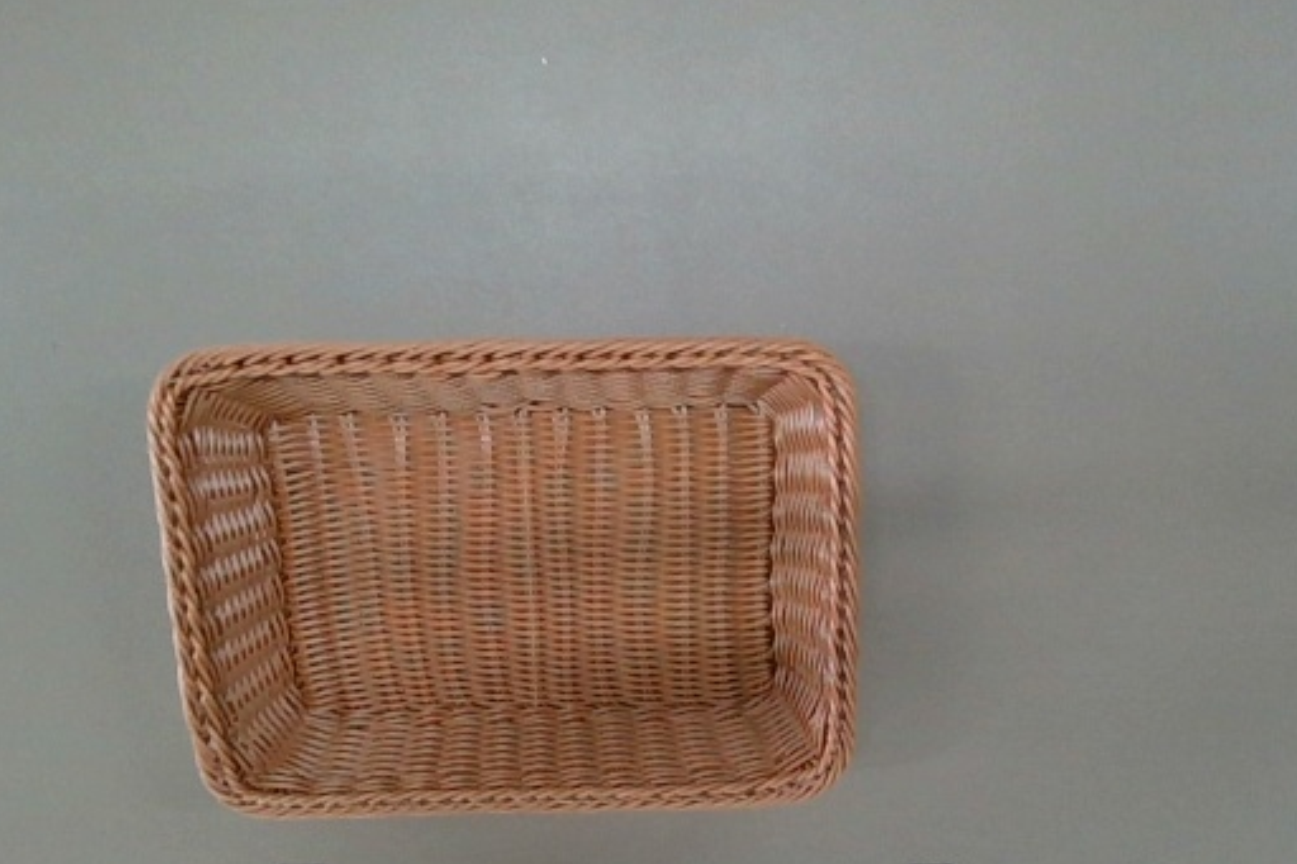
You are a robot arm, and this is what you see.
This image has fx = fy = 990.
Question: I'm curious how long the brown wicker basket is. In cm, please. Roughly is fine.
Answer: Roughly 34 cm

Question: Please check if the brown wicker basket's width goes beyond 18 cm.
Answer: Yes

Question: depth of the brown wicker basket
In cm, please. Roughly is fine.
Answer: Roughly 48 cm

